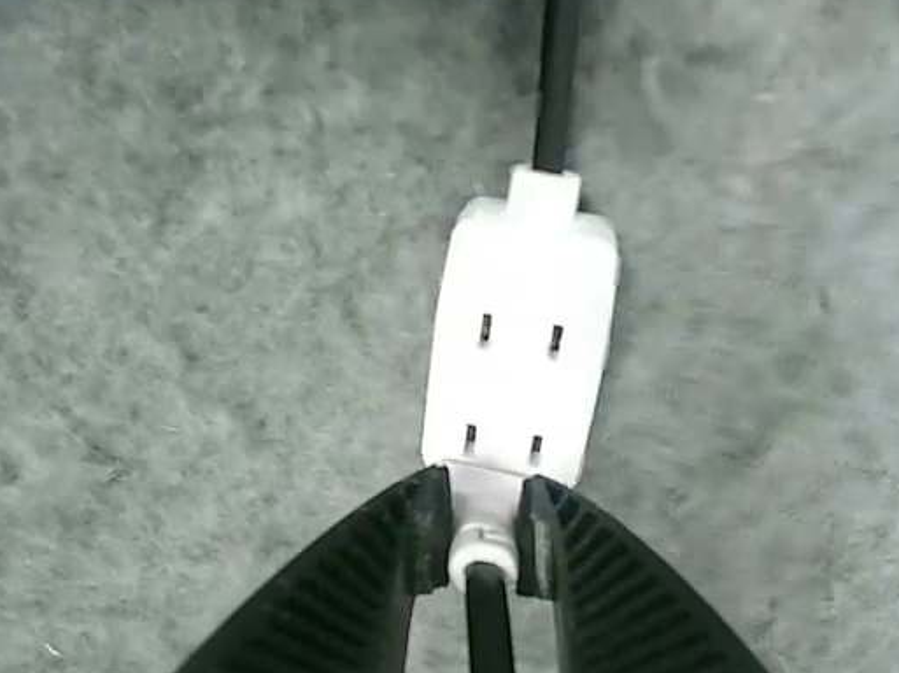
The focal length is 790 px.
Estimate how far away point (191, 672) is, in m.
0.082
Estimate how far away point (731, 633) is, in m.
0.091
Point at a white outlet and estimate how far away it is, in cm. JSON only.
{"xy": [523, 344], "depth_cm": 13.9}
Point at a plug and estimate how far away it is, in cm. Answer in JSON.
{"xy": [486, 544], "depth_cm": 11.7}
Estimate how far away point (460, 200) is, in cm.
14.1
